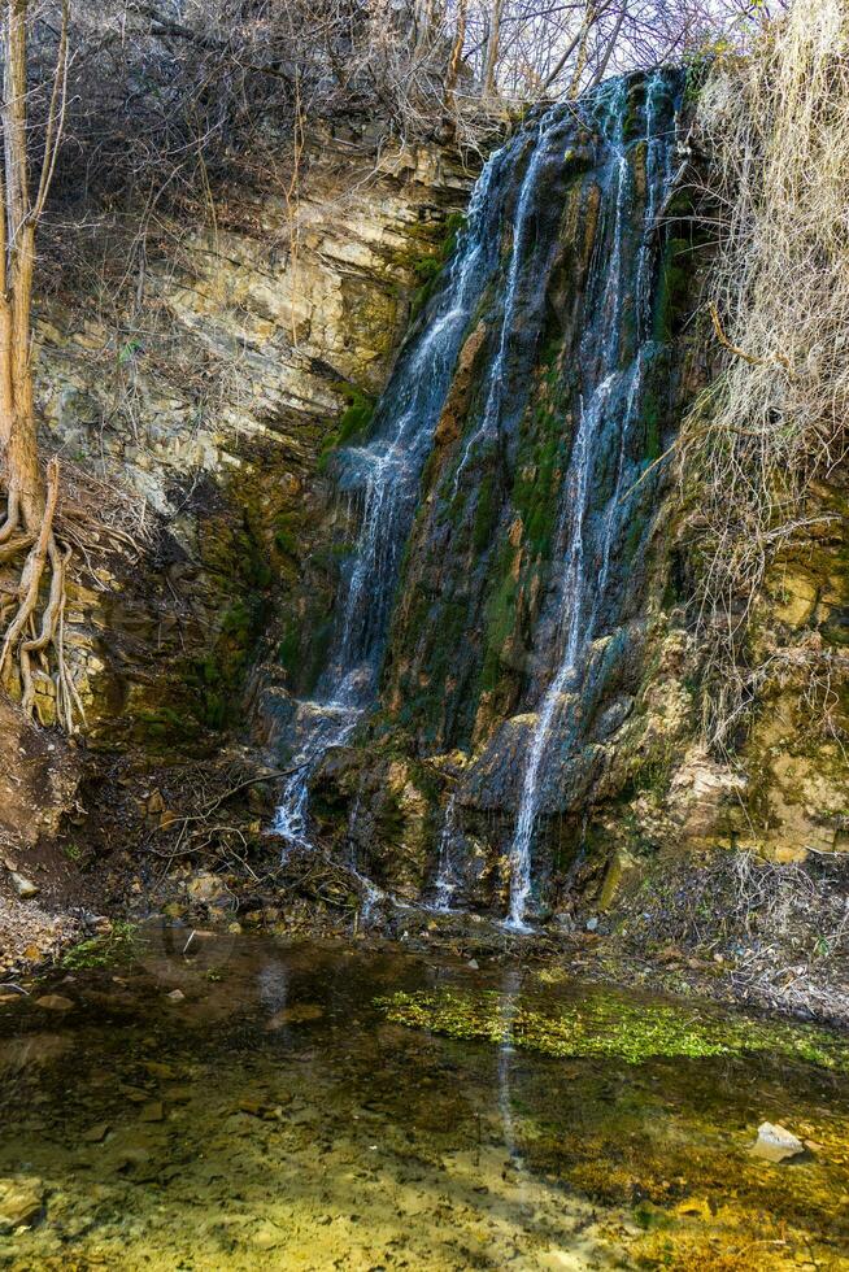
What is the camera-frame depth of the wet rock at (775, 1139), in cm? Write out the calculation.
Edges: (756, 1133), (805, 1151)
Physical size across the view ~ 20.1 cm
Size in pixels = sqrt((805 - 756)**2 + (1151 - 1133)**2) = 52 px
Focal length ~ 850 px
Depth = focal length * physical size / size in pixels = 850 * 20.1 / 52 = 328.6 cm
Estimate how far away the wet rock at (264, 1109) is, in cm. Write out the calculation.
Edges: (236, 1107), (287, 1115)
Physical size across the view ~ 20.5 cm
Size in pixels = sqrt((287 - 236)**2 + (1115 - 1107)**2) = 52 px
Depth = focal length * physical size / size in pixels = 850 * 20.5 / 52 = 335.1 cm
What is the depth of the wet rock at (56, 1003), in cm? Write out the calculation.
Edges: (36, 999), (72, 1006)
Physical size across the view ~ 18.8 cm
Size in pixels = sqrt((72 - 36)**2 + (1006 - 999)**2) = 37 px
Depth = focal length * physical size / size in pixels = 850 * 18.8 / 37 = 431.9 cm
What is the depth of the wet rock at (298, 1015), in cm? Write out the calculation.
Edges: (267, 1026), (323, 1010)
Physical size across the view ~ 30.6 cm
Size in pixels = sqrt((323 - 267)**2 + (1026 - 1010)**2) = 58 px
Depth = focal length * physical size / size in pixels = 850 * 30.6 / 58 = 448.4 cm
